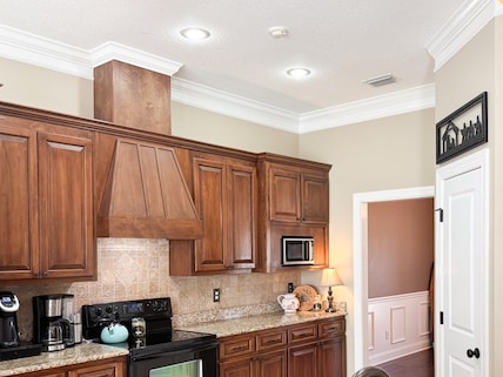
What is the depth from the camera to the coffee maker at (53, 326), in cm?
343.9
